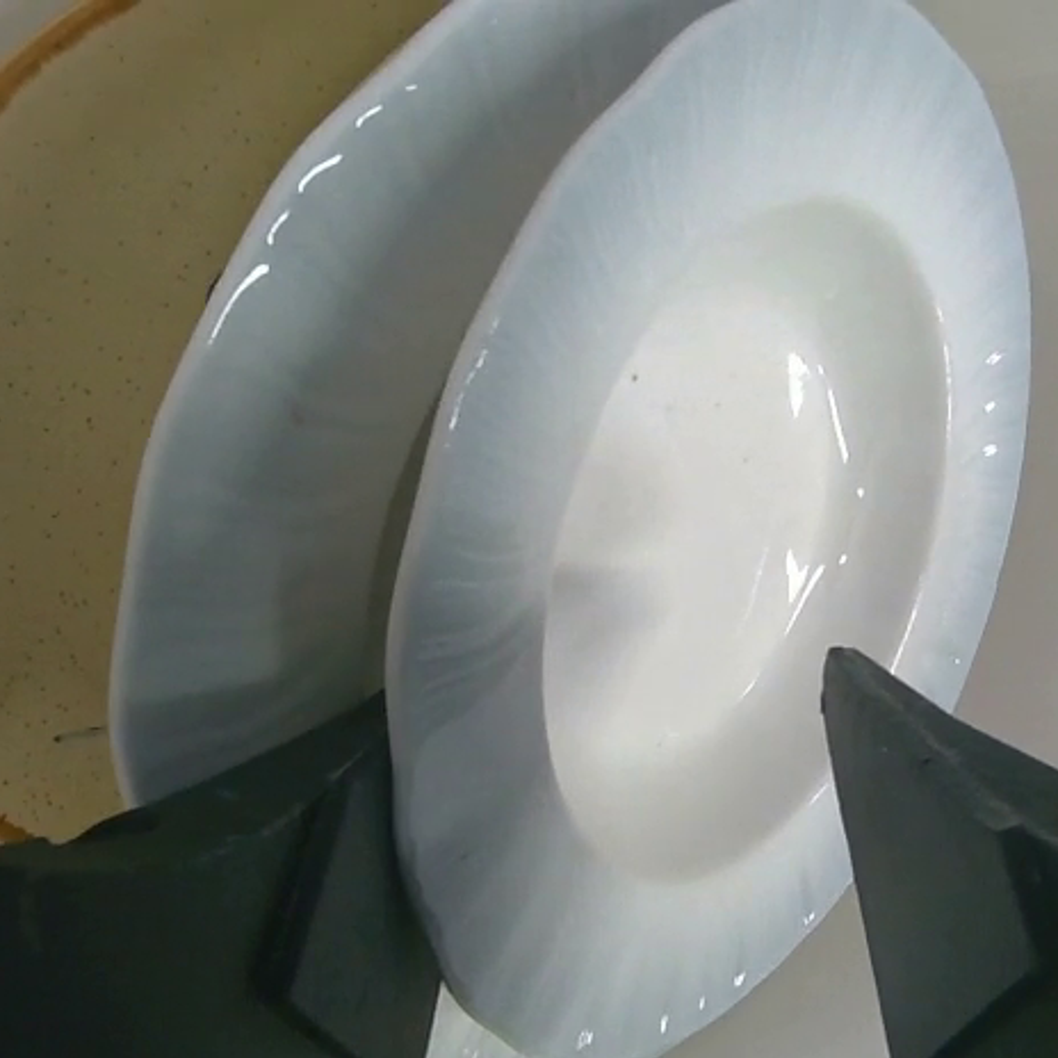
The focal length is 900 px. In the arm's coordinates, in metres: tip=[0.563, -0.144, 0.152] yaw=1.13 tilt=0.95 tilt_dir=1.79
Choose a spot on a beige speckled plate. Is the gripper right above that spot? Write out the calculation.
Beige speckled plate: pixel (87, 343)
Going straight down, the gripper lands at: (582, 633)
Offset right in the picture ≈ -0.054 m
Offset up in the picture ≈ 0.051 m
Picture right, in the arm's axes = (cos(yaw), sin(yaw)) = (cos(1.13), sin(1.13)) = (0.427, 0.904)
Picture up, in the arm's axes = (-sin(yaw), cos(yaw)) = (-0.904, 0.427)
Move = offset right * picture right + offset up * picture up = -0.054 * (0.427, 0.904) + 0.051 * (-0.904, 0.427) = (-0.069, -0.027) m
Goal = tip + move = (0.563, -0.144) + (-0.069, -0.027) = (0.494, -0.171) m
Distance to move = sqrt((-0.069)^2 + (-0.027)^2) = 0.074 m
Lined up (within 0.02 m)? 0.074 >= 0.02, so no
